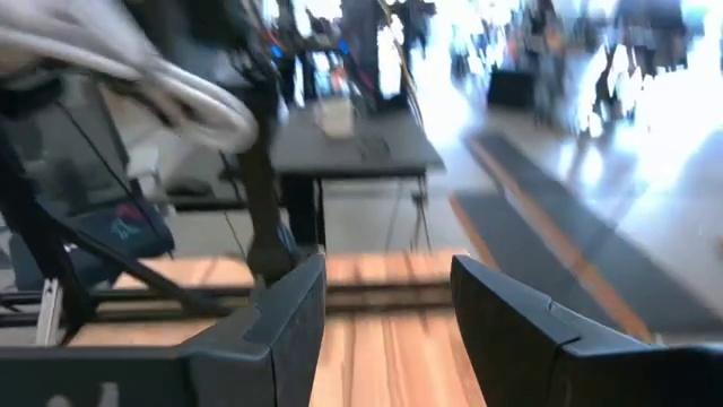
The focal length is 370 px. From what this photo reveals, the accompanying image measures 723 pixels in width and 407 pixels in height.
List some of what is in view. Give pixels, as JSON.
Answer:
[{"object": "white cable", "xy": [134, 68]}]

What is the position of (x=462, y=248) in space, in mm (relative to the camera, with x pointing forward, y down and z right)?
(2361, 264, 669)

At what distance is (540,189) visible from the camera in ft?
10.240

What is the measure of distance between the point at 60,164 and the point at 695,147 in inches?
210.28

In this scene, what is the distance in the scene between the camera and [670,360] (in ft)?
0.137

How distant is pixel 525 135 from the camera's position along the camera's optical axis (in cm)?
432.3

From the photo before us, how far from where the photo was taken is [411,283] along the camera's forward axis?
75.1 centimetres

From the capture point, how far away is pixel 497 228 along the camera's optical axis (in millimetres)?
2578

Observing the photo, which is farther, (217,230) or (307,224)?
(217,230)

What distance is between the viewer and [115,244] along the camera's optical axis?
138.8 cm

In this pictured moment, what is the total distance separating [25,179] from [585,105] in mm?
5541

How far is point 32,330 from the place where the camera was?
0.676 meters

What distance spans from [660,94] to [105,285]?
567.6 cm

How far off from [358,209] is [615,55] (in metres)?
3.954

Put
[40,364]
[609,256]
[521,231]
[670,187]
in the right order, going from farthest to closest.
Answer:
[670,187] → [521,231] → [609,256] → [40,364]

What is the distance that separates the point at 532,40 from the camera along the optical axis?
4.741 m

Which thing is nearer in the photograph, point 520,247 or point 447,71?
point 520,247

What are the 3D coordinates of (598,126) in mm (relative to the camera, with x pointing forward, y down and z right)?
(4494, -991, 2946)
